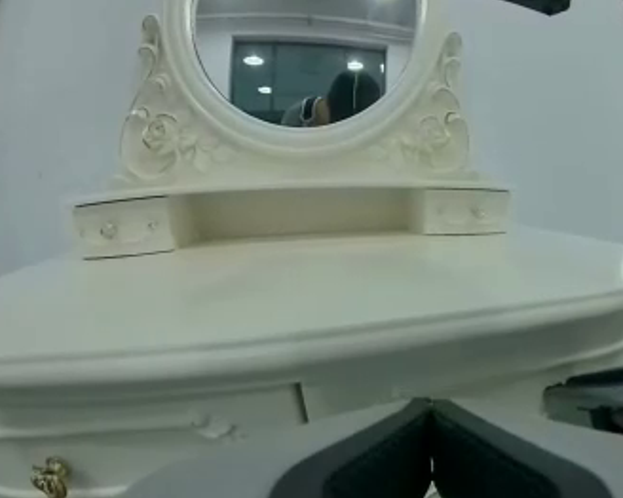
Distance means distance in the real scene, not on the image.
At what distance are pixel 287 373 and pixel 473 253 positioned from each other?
0.24 m

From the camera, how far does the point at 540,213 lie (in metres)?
0.52

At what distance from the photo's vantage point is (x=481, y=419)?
0.234 feet

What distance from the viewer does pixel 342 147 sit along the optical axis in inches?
19.25

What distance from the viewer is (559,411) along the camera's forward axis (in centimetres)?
13.4

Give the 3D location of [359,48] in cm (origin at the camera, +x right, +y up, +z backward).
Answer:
(6.6, 38.5, -49.9)

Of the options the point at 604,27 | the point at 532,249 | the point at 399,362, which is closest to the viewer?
the point at 399,362

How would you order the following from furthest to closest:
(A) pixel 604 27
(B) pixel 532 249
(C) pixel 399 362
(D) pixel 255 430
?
1. (A) pixel 604 27
2. (B) pixel 532 249
3. (D) pixel 255 430
4. (C) pixel 399 362

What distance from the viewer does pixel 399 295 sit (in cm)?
17.9

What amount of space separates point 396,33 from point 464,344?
596mm

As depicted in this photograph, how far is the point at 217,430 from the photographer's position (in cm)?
17.0

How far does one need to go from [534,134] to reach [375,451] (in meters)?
0.71

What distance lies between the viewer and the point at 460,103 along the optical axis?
47.2 centimetres

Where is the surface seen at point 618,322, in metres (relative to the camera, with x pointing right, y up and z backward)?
(0.217, -0.055, -0.126)

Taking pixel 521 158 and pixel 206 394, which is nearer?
pixel 206 394

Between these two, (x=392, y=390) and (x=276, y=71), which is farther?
(x=276, y=71)

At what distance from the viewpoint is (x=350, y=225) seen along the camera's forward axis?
0.48m

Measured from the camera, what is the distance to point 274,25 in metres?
0.49

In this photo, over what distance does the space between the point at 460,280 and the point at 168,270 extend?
285 millimetres

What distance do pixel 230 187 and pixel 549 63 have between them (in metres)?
0.74

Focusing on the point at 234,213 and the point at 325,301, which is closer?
the point at 325,301

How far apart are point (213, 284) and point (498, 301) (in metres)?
0.22

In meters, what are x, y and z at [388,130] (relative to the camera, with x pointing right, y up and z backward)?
(0.125, 0.214, -0.485)
